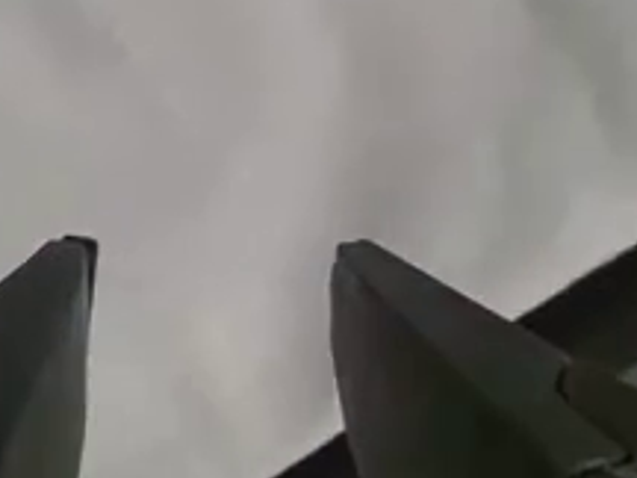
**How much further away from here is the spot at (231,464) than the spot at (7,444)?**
Estimated 133 mm.

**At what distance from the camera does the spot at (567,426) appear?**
73 mm or so.

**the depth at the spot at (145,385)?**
Close to 187 mm.

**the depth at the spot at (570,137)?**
It's 189 mm away.

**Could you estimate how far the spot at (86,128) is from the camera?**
Roughly 170 mm from the viewpoint.

